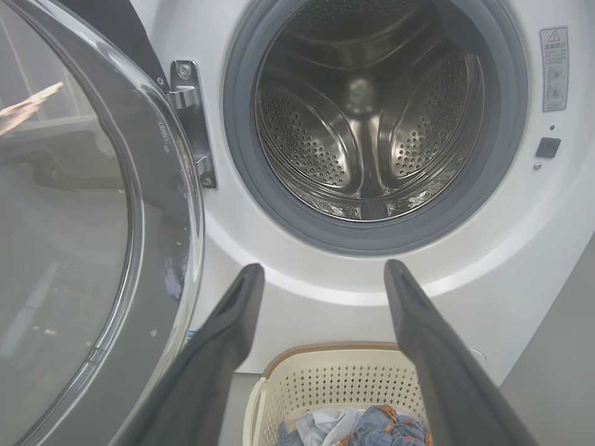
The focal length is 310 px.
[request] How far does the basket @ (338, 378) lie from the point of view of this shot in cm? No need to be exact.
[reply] 49 cm
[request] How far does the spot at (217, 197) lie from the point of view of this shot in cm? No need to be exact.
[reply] 38 cm
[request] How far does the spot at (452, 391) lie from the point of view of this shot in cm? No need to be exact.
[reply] 6 cm
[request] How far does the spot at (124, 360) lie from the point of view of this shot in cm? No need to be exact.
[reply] 26 cm
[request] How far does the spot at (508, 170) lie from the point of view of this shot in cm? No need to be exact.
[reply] 32 cm
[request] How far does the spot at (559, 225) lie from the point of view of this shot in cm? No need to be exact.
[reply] 33 cm
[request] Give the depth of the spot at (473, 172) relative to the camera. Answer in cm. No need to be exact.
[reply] 33 cm
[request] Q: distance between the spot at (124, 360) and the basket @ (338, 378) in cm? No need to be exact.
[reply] 34 cm
